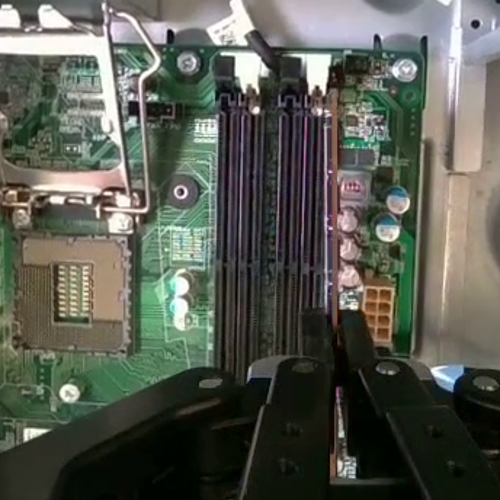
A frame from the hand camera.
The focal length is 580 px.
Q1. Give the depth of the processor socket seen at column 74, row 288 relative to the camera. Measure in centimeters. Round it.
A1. approx. 20 cm

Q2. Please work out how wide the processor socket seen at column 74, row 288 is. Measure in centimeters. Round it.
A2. approx. 4 cm

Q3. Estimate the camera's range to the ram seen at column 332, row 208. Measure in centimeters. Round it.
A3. approx. 19 cm

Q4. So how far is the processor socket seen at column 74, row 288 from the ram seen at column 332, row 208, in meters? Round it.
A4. approx. 0.09 m

